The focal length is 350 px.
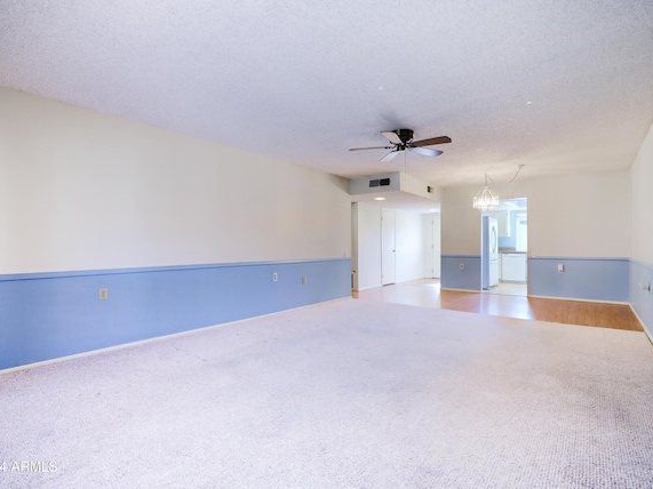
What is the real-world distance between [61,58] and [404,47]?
255 centimetres

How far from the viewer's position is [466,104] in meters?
3.34

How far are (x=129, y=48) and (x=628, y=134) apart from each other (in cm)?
537

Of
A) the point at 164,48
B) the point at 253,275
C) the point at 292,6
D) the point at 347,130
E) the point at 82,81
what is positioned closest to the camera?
the point at 292,6

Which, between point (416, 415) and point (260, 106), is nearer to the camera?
point (416, 415)

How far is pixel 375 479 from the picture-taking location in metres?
1.64

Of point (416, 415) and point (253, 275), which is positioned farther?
point (253, 275)

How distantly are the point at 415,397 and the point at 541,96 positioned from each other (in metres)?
2.89

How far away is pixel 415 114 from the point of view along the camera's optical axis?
11.9 feet

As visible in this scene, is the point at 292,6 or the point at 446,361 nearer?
the point at 292,6

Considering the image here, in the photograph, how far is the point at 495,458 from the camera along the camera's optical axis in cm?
176

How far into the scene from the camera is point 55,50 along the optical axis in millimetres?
2567

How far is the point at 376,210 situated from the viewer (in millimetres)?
8943

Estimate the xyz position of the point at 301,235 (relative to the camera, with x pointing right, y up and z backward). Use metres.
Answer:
(-0.44, 0.15, -6.22)

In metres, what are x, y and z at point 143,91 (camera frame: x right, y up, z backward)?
(-1.66, 1.39, -3.23)

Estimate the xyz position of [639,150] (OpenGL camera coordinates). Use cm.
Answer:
(446, 134, -472)

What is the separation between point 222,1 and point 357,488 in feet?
8.66

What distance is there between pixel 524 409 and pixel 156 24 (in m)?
3.47

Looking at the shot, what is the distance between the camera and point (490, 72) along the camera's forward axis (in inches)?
107

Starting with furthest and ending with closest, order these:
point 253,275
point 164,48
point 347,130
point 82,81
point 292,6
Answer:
1. point 253,275
2. point 347,130
3. point 82,81
4. point 164,48
5. point 292,6

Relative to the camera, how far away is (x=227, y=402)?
251 centimetres

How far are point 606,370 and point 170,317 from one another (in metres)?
4.61

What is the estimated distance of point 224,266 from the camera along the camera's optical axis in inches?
195
